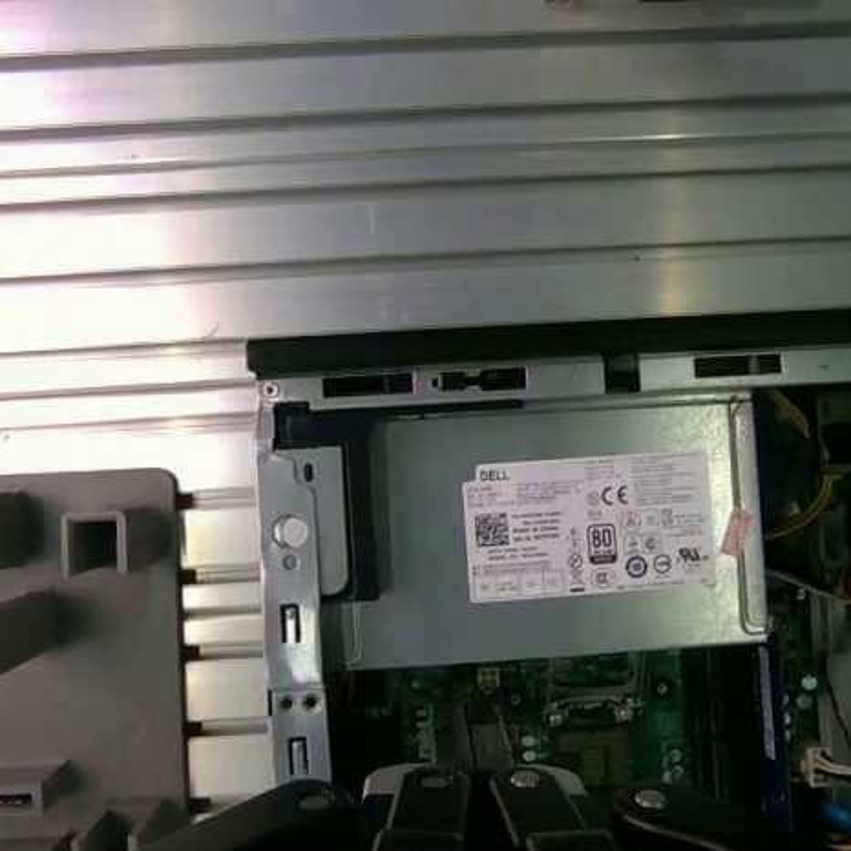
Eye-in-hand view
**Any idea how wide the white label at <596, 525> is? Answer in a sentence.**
The white label at <596, 525> has a width of 4.2cm.

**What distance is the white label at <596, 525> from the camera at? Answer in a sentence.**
The white label at <596, 525> is at a depth of 22.5cm.

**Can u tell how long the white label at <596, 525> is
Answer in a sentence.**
The real-world length of the white label at <596, 525> comes to approximately 7.7cm.

